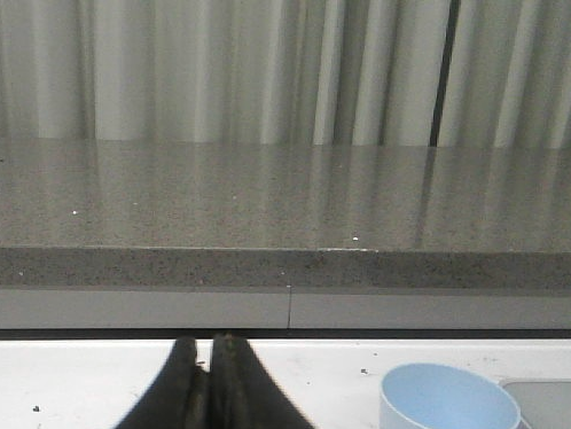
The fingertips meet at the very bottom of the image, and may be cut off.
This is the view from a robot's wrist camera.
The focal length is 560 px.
How far do I need to slide sideways to line up with the cup at pixel <448, 421>? Measure in inches. Roughly is fine. Answer: Maybe 6 in right.
Along the approach direction, how far is the cup at pixel <448, 421> past the fingertips? Measure in inches. Roughly is fine. Answer: 8 in.
